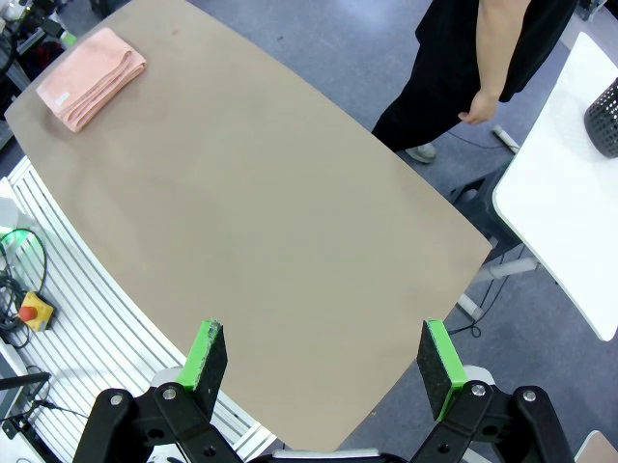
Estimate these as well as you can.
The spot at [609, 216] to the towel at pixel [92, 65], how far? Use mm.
1504 millimeters
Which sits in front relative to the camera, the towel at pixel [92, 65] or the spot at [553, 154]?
the towel at pixel [92, 65]
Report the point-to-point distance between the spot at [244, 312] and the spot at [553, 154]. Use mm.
914 millimeters
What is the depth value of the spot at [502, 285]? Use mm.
1693 millimeters
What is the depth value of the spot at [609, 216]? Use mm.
789 millimeters
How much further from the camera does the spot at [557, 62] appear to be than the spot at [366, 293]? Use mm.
1478 millimeters
